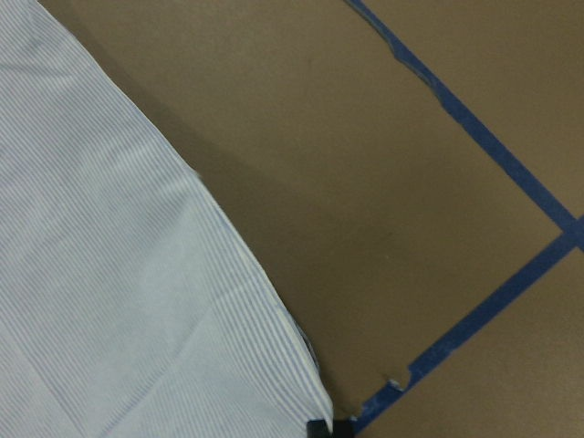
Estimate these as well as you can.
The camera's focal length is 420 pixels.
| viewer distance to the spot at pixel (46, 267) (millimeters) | 258 |
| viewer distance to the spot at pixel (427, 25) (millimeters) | 255 |
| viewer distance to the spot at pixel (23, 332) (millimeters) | 250 |
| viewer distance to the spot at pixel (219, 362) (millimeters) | 224 |
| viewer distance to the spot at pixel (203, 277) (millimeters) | 237 |
